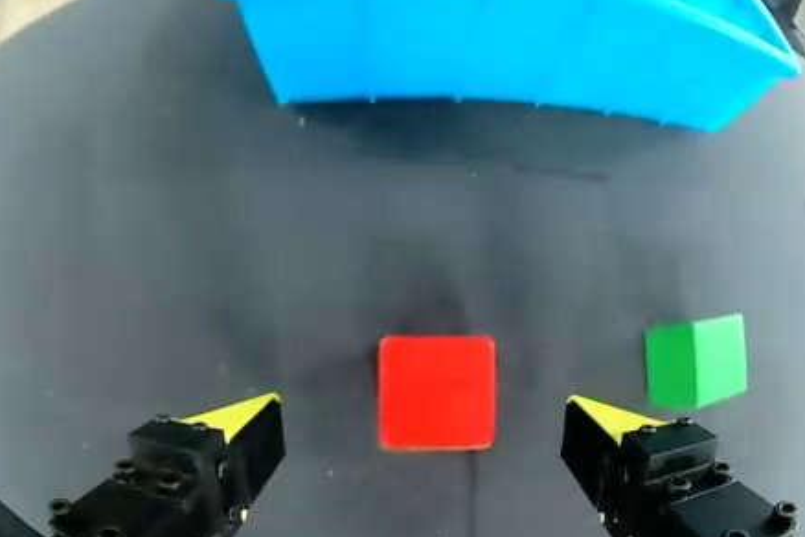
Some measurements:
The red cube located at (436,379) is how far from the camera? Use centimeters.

Estimated at 9.4 cm.

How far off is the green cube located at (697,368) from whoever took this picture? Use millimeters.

Roughly 102 mm from the viewpoint.

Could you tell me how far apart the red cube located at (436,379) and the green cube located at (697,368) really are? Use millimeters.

88 mm or so.

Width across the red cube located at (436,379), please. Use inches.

It's about 1.2 in across.

